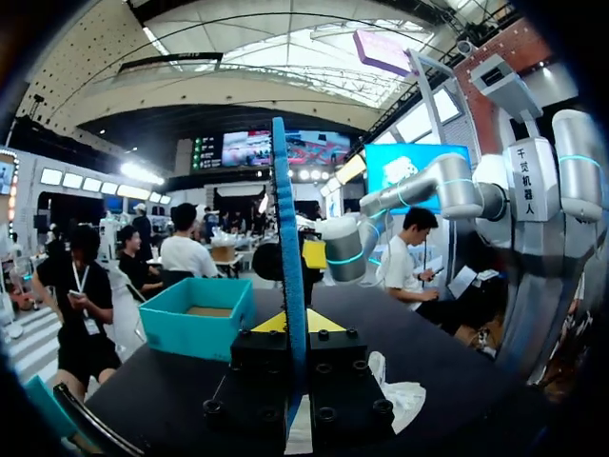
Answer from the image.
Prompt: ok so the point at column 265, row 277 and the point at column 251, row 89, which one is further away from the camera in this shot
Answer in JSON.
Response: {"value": "point at column 251, row 89"}

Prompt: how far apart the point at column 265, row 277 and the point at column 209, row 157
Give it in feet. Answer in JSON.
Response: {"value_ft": 22.4}

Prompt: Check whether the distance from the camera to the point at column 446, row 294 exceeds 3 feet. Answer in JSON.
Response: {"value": true}

